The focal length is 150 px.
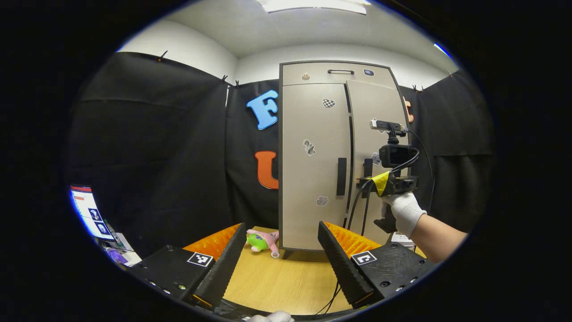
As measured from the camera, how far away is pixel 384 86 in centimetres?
40.8

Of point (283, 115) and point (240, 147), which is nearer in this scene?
point (283, 115)

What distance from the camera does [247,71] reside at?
129.7cm

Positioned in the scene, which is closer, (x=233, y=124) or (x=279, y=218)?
(x=279, y=218)

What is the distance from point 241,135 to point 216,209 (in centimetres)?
68.0

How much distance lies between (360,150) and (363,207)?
253 millimetres

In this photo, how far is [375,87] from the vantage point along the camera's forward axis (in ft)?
1.398

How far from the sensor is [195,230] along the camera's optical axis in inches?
29.45

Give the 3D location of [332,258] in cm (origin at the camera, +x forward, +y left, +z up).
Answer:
(8.9, -4.1, -9.1)

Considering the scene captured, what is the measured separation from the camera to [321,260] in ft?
1.868

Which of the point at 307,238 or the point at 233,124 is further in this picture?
the point at 233,124

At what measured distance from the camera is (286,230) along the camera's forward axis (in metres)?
0.558

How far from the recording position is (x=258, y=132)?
41.00 inches

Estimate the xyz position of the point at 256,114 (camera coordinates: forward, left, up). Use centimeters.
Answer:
(102.9, 20.9, 42.4)

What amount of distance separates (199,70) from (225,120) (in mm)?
542

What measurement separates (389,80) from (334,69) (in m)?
0.259

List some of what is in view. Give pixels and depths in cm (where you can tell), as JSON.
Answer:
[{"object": "wooden counter", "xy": [286, 279]}, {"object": "double-door shoe cabinet", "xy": [313, 156], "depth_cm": 51.4}]

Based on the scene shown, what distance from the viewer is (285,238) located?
56.4 centimetres
